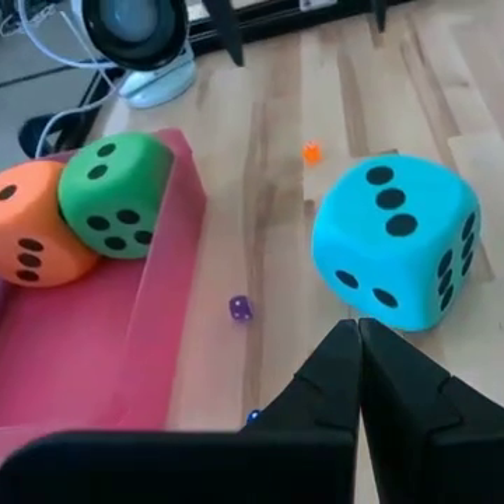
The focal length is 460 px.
State the lateral offset of the orange die near 20,238 with respect to the gripper tips. -> left 24.0 centimetres
how much further forward from the fingertips to the bright green die near 112,182 -> 23.8 centimetres
how far forward must the claw go to be level with the big dice near 399,223 -> 14.3 centimetres
Horizontal alignment with the big dice near 399,223 requires moving which way, left or right? -> right
How far should the hand move laterally to line up with the bright green die near 112,182? -> left 16.3 centimetres
